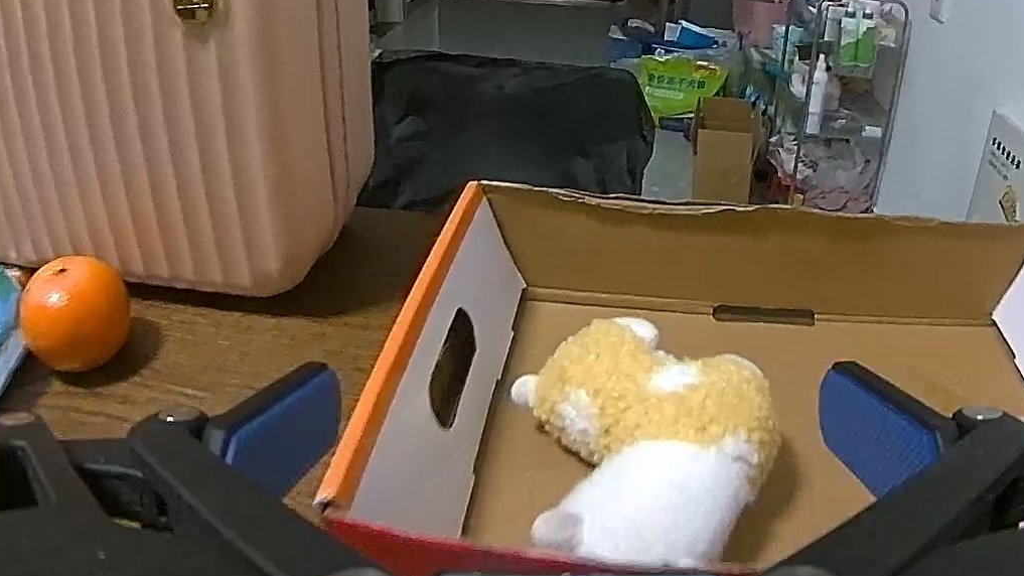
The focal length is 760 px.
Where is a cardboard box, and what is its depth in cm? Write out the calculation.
Position in the image: (728, 132)
Edges: (693, 147), (758, 152)
Size in pixels = √((758 − 693)² + (152 − 147)²) = 65 px
True size ≈ 17.7 cm
Depth = focal length × true size / size in pixels = 760 × 17.7 / 65 = 207.0 cm
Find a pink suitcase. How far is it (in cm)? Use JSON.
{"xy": [135, 58], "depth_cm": 32.0}
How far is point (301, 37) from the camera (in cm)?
34.3
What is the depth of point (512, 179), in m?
1.20
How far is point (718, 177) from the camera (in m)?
2.06
